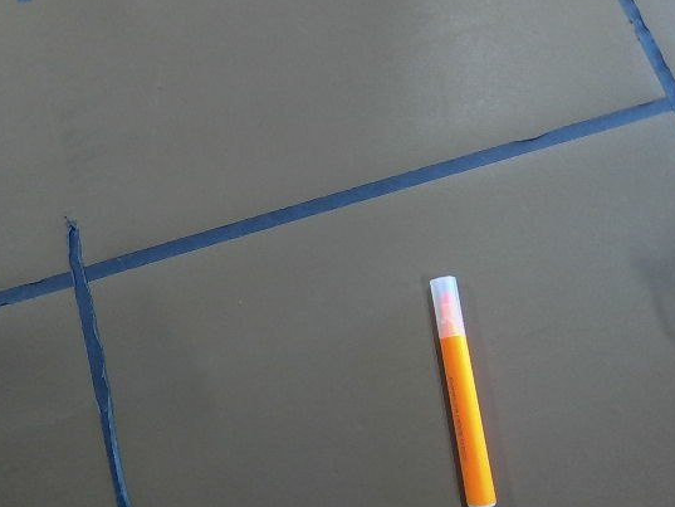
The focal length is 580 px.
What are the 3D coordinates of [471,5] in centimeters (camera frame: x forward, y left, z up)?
(40.5, -9.2, 17.0)

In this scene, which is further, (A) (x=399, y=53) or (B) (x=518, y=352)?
(A) (x=399, y=53)

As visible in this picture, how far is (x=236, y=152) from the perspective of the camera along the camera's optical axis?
0.380m

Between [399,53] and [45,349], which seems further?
[399,53]

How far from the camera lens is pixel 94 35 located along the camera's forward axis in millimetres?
402

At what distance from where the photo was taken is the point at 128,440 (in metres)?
0.338

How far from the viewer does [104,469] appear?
0.334 m

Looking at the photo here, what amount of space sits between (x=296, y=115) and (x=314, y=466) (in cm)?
22.0

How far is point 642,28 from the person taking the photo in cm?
39.9

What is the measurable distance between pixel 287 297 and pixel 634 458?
22.0 cm

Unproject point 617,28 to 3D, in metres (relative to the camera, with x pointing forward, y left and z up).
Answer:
(0.400, -0.190, 0.152)

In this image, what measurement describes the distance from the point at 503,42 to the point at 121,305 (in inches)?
11.93

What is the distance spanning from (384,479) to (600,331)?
6.11 inches

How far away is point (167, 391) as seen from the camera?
34.5cm

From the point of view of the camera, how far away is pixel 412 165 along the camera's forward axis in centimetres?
37.7

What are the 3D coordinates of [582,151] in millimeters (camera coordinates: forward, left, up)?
(378, -157, 65)

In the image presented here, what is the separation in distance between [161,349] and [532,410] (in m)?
0.222

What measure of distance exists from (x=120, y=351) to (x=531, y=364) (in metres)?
0.246

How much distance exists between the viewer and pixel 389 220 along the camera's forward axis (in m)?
0.369

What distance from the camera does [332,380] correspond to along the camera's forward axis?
1.133 ft
